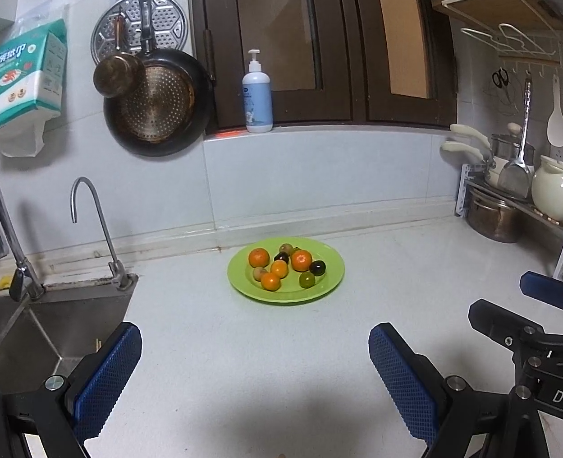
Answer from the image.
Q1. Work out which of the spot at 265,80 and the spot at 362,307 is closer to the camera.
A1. Out of the spot at 265,80 and the spot at 362,307, closest to the camera is the spot at 362,307.

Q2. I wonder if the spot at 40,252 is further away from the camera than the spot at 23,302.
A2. yes

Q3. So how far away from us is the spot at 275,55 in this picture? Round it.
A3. In this image, the depth of the spot at 275,55 is roughly 57 centimeters.

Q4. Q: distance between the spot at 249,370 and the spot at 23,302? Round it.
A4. The spot at 249,370 and the spot at 23,302 sit about 61 centimeters from each other.

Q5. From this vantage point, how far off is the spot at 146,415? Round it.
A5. The spot at 146,415 appears at a camera distance of 25 centimeters.

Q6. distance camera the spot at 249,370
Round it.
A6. The spot at 249,370 is at a depth of 32 centimeters.

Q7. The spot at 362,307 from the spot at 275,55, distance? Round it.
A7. The direct distance between the spot at 362,307 and the spot at 275,55 works out to 58 centimeters.

